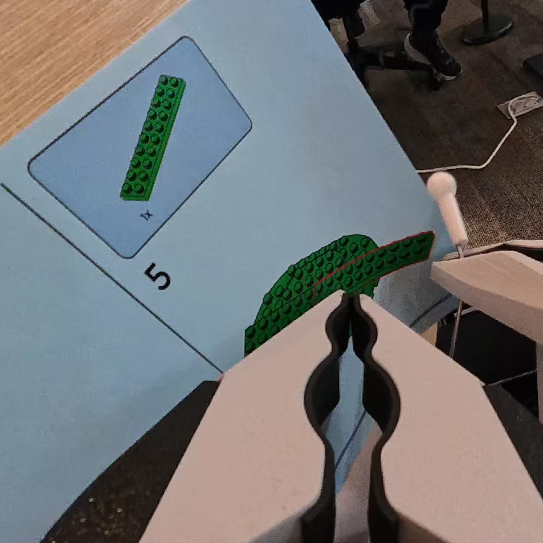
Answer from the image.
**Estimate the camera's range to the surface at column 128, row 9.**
I'd say 11.2 centimetres.

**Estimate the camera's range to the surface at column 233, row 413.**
I'd say 8.7 centimetres.

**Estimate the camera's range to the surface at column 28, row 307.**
I'd say 9.5 centimetres.

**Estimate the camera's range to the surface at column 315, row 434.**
I'd say 7.9 centimetres.

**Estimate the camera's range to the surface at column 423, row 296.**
I'd say 16.2 centimetres.

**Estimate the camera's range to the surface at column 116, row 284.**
I'd say 10.4 centimetres.

